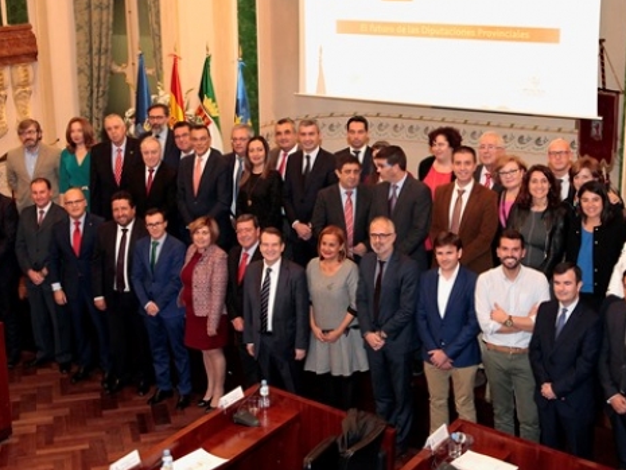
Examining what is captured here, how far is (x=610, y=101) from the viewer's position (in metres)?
9.13

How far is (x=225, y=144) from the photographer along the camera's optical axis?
1109cm

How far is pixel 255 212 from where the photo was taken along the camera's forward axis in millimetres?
7395

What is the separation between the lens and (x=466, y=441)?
5.31m

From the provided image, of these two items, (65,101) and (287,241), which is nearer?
(287,241)

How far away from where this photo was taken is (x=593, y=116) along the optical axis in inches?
350

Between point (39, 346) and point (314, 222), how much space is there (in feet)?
8.14

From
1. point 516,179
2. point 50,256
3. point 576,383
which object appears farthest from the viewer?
point 50,256

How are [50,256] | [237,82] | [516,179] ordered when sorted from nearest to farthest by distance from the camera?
[516,179], [50,256], [237,82]

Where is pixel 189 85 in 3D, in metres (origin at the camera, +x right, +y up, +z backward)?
(-1.28, 1.54, -10.90)

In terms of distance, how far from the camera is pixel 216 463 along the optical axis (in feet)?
17.4

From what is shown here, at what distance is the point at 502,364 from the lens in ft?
19.2

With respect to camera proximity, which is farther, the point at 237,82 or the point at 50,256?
the point at 237,82

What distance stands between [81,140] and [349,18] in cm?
319

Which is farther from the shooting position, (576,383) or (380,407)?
(380,407)

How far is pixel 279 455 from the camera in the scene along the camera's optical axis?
5.87 meters

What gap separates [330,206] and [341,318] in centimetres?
94

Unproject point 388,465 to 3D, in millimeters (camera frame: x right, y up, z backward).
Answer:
(401, -1224, -5585)

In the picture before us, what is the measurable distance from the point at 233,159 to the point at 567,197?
2.52m

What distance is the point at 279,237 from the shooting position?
638 centimetres

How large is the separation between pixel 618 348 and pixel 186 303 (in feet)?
9.40

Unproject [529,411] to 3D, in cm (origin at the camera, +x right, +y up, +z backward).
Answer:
(122, -99, -589)

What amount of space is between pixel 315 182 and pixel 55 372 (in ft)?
8.05
